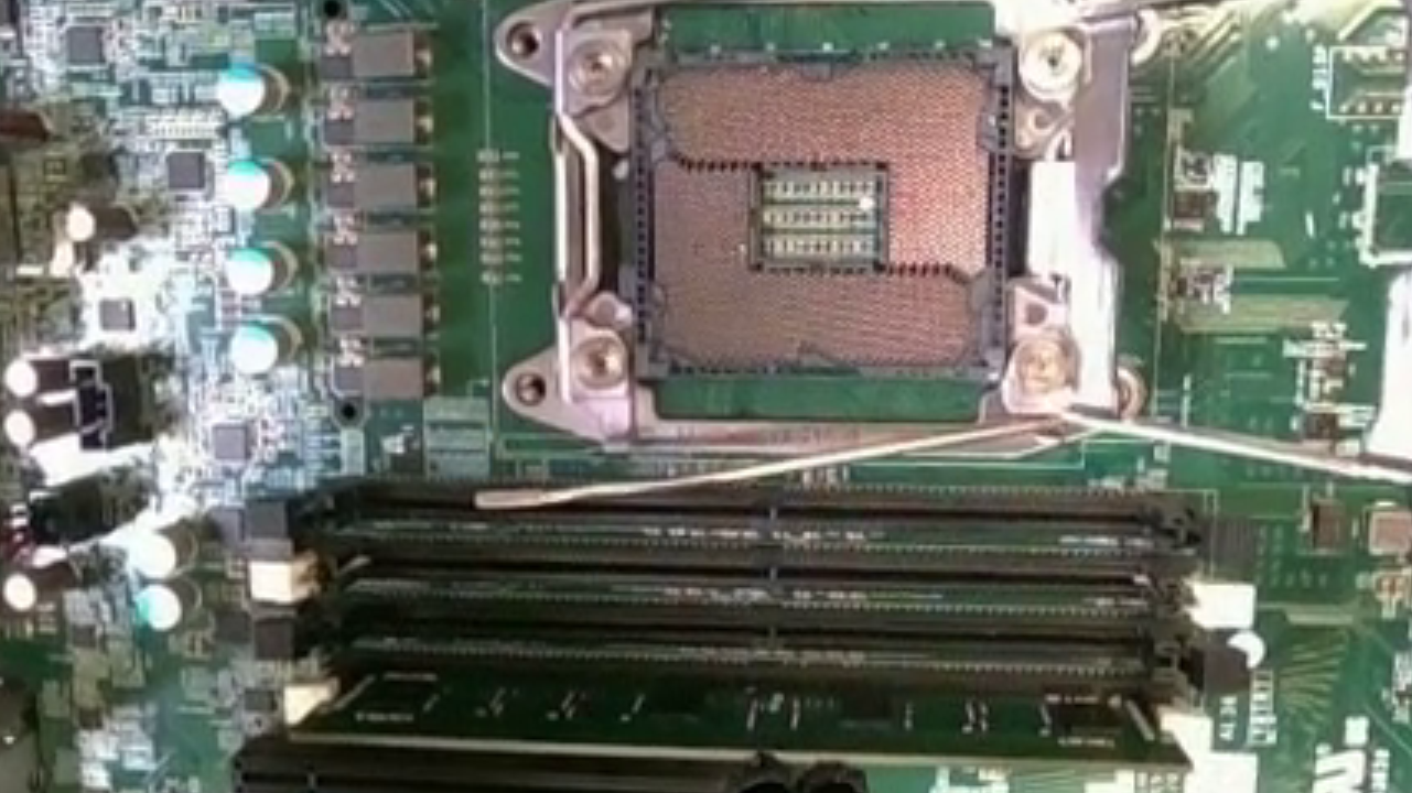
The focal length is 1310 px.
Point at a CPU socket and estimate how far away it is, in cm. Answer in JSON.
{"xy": [811, 219], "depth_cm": 20.6}
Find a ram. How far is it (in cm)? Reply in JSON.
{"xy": [755, 698], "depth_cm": 21.7}
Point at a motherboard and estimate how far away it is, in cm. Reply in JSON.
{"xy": [1301, 265], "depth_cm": 20.0}
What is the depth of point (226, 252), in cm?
21.9
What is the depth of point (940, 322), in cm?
20.5
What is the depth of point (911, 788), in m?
0.222
